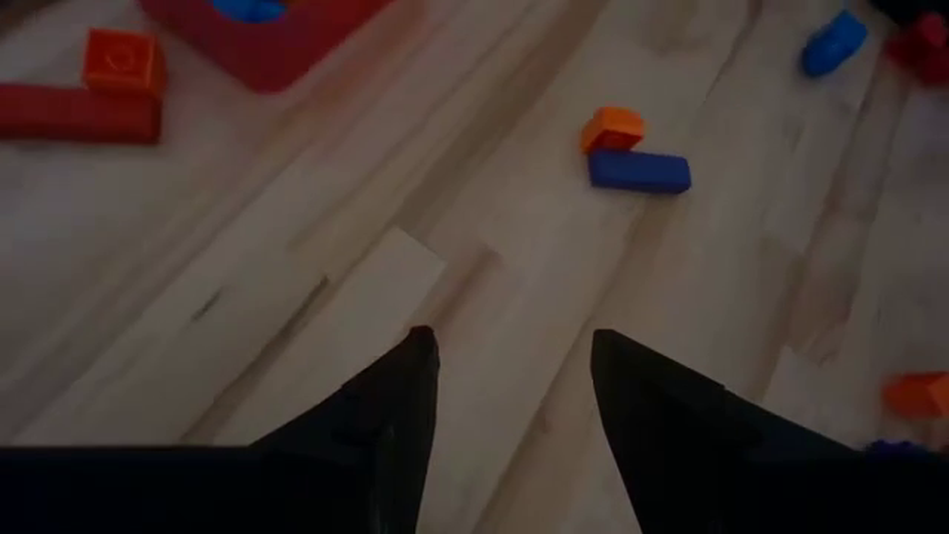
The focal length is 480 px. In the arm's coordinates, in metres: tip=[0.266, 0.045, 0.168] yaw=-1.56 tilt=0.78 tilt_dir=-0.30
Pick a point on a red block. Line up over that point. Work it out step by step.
Red block: at (57, 113)
Where the gripper would land: (407, 418)
Gap right in the image ≈ -0.194 m
Gap up in the image ≈ 0.146 m
Image right, in the arm's axes = (cos(yaw), sin(yaw)) = (cos(-1.56), sin(-1.56)) = (0.011, -1.000)
Image up, in the arm's axes = (-sin(yaw), cos(yaw)) = (1.000, 0.011)
Move = gap right · image right + gap up · image up = -0.194 · (0.011, -1.000) + 0.146 · (1.000, 0.011) = (0.144, 0.196) m
Goal = tip + move = (0.266, 0.045) + (0.144, 0.196) = (0.410, 0.241) m
Length of the move = √(0.144² + 0.196²) = 0.243 m
Lined up to begin with (within 0.02 m)? 0.243 ≥ 0.02, so no
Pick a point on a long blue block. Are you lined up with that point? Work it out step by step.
Long blue block: at (633, 171)
Where the gripper would land: (407, 418)
Gap right in the image ≈ 0.147 m
Gap up in the image ≈ 0.168 m
Image right, in the arm's axes = (cos(yaw), sin(yaw)) = (cos(-1.56), sin(-1.56)) = (0.011, -1.000)
Image up, in the arm's axes = (-sin(yaw), cos(yaw)) = (1.000, 0.011)
Move = gap right · image right + gap up · image up = 0.147 · (0.011, -1.000) + 0.168 · (1.000, 0.011) = (0.170, -0.145) m
Goal = tip + move = (0.266, 0.045) + (0.170, -0.145) = (0.436, -0.100) m
Length of the move = √(0.170² + (-0.145)²) = 0.223 m
Lined up (within 0.02 m)? 0.223 ≥ 0.02, so no
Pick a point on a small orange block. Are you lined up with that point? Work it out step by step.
Small orange block: at (614, 131)
Where the gripper would land: (407, 418)
Gap right in the image ≈ 0.124 m
Gap up in the image ≈ 0.186 m
Image right, in the arm's axes = (cos(yaw), sin(yaw)) = (cos(-1.56), sin(-1.56)) = (0.011, -1.000)
Image up, in the arm's axes = (-sin(yaw), cos(yaw)) = (1.000, 0.011)
Move = gap right · image right + gap up · image up = 0.124 · (0.011, -1.000) + 0.186 · (1.000, 0.011) = (0.187, -0.122) m
Goal = tip + move = (0.266, 0.045) + (0.187, -0.122) = (0.453, -0.077) m
Length of the move = √(0.187² + (-0.122)²) = 0.223 m
Lined up (within 0.02 m)? 0.223 ≥ 0.02, so no
